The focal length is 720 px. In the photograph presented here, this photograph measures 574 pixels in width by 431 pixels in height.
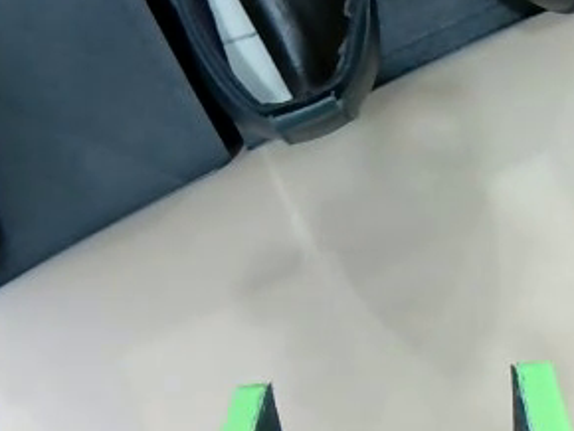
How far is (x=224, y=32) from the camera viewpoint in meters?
0.29

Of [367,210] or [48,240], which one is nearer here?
[48,240]

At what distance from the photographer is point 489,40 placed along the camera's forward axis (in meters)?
0.37

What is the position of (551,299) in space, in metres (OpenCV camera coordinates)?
(0.143, 0.046, 0.371)

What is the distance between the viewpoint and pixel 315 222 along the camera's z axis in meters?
0.39

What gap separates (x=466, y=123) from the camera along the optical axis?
372 mm

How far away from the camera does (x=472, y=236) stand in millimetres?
376

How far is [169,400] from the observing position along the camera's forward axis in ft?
1.37

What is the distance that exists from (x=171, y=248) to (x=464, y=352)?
0.17 metres

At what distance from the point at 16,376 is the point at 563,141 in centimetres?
36.0

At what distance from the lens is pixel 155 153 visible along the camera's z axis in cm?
33.7

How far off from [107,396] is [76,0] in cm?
23.5

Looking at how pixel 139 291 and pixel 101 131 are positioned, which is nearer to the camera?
pixel 101 131

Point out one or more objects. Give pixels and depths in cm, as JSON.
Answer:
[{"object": "stand", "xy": [12, 2], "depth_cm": 32.1}]

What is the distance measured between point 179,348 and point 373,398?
115 millimetres

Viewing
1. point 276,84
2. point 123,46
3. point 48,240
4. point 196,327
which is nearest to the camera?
point 276,84

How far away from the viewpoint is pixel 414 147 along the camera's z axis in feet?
1.24

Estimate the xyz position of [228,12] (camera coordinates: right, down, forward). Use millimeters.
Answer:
(-25, -82, 286)
